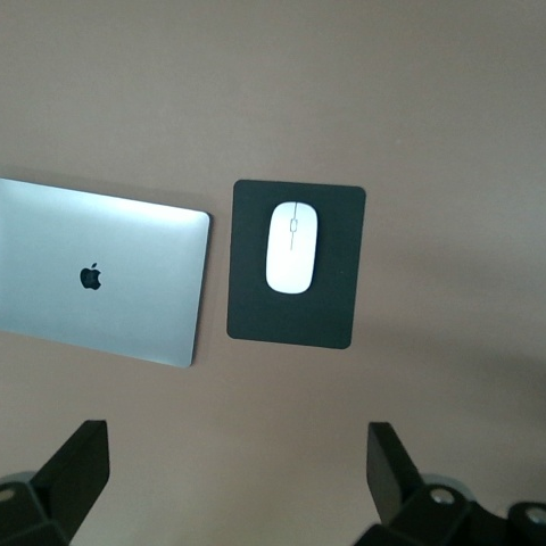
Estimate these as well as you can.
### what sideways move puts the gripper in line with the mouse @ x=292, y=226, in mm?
right: 43

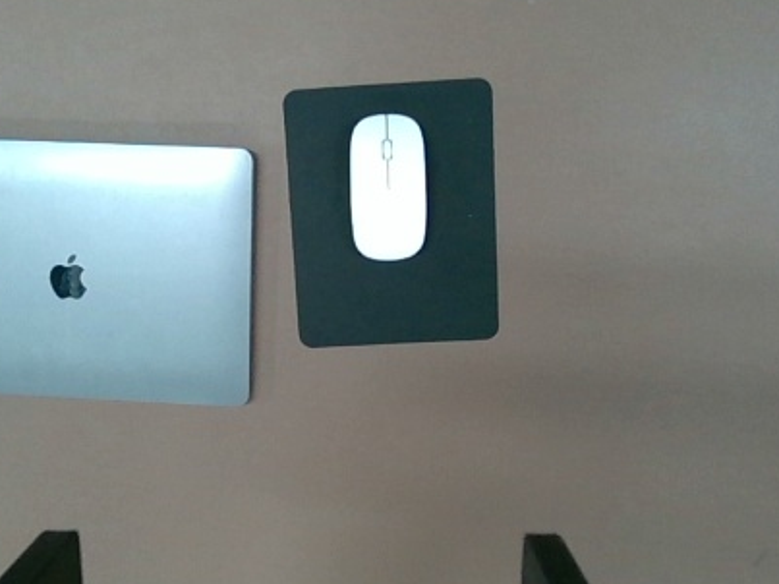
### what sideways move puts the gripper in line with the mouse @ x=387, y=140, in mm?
right: 40

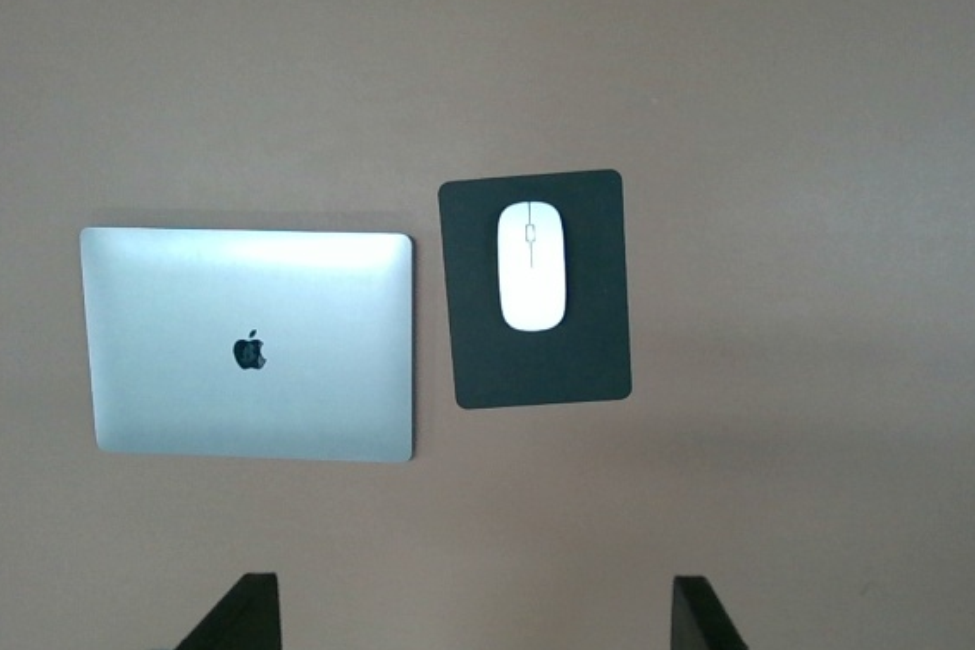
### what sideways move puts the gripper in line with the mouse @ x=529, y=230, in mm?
right: 21

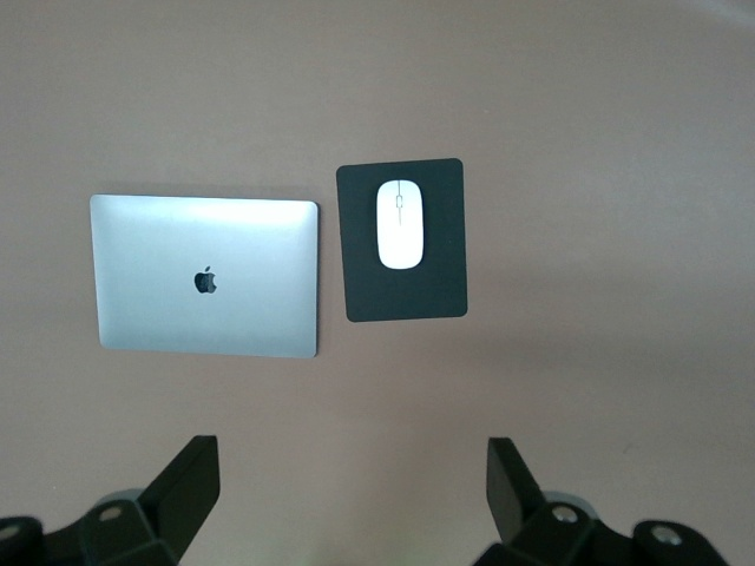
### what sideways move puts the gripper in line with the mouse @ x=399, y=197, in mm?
right: 32

